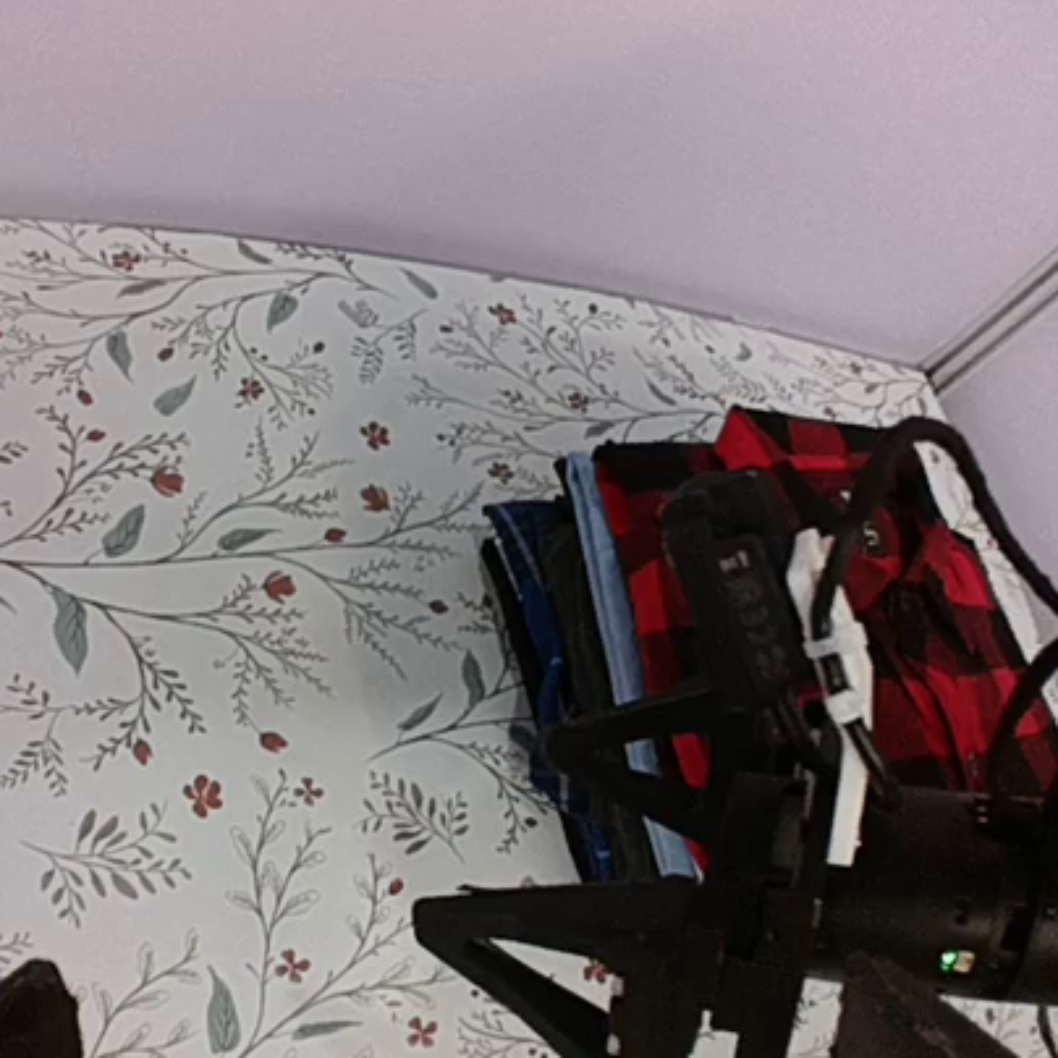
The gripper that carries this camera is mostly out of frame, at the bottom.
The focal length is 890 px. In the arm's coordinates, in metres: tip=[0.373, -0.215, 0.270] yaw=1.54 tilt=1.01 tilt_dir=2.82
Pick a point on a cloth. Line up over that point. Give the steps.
Cloth: pixel (949, 661)
Where the gripper would land: (172, 1007)
Gap right in the picture ≈ 0.313 m
Gap up in the picture ≈ 0.145 m
Picture right, in the arm's axes = (cos(yaw), sin(yaw)) = (cos(1.54), sin(1.54)) = (0.031, 1.000)
Picture up, in the arm's axes = (-sin(yaw), cos(yaw)) = (-1.000, 0.031)
Move = gap right * picture right + gap up * picture up = 0.313 * (0.031, 1.000) + 0.145 * (-1.000, 0.031) = (-0.135, 0.317) m
Goal = tip + move = (0.373, -0.215) + (-0.135, 0.317) = (0.238, 0.102) m
Distance to move = sqrt((-0.135)^2 + 0.317^2) = 0.345 m
Lined up already (within 0.02 m)? 0.345 >= 0.02, so no
